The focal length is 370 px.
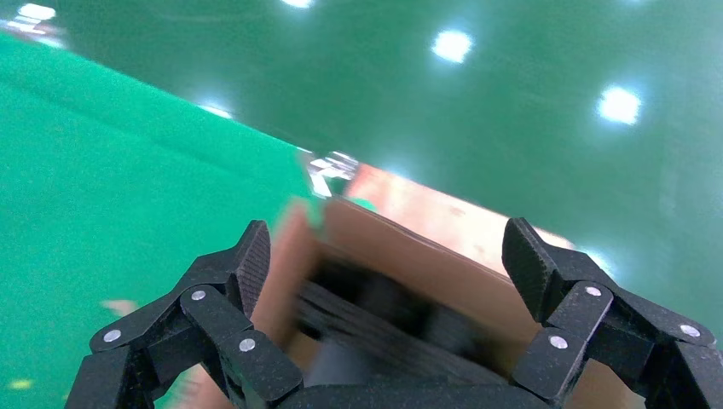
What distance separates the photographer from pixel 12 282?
0.43 m

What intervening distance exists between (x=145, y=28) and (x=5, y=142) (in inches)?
9.16

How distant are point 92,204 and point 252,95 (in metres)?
0.24

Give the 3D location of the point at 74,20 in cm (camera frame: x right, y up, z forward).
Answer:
(-41.4, 27.0, 52.7)

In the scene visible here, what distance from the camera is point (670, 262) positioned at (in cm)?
46.8

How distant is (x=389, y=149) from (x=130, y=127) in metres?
0.34

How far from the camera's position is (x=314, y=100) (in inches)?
19.97

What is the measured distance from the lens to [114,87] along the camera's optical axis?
49.6 cm

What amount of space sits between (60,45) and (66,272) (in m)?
0.32

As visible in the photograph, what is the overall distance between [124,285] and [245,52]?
344mm

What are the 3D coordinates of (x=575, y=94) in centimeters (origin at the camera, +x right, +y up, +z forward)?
(30.1, 16.3, 52.4)

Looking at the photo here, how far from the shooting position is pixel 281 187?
0.47m

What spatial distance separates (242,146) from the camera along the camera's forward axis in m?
0.48

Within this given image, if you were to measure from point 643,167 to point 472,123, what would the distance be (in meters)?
0.24

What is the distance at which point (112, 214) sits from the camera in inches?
17.85

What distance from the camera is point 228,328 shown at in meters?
0.09

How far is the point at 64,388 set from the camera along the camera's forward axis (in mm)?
401

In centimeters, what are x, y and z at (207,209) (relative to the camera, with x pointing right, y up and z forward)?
(-19.4, -0.1, 46.1)
